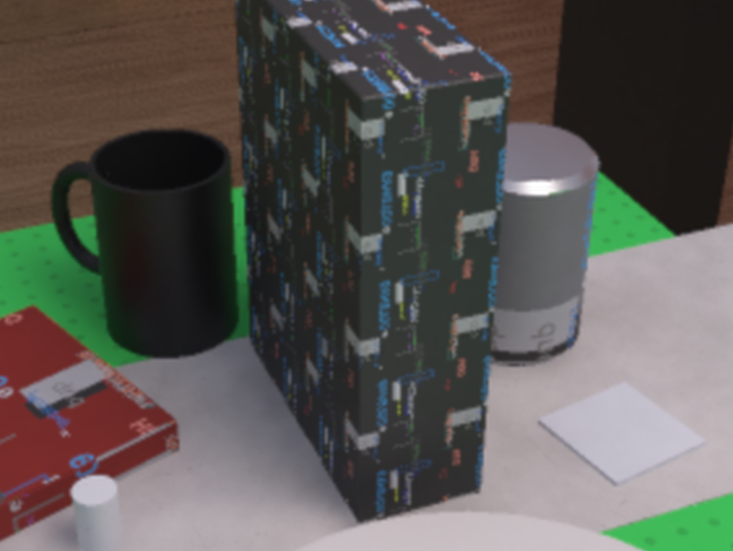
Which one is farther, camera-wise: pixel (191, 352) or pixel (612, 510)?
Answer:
pixel (191, 352)
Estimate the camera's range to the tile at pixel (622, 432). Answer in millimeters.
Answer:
685
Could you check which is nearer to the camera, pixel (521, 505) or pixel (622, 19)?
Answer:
pixel (521, 505)
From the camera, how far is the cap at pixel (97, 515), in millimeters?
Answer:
598
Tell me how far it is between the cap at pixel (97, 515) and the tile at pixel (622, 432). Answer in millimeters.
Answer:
260
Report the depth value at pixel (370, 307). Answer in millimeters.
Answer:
568
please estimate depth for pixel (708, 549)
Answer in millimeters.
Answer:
621
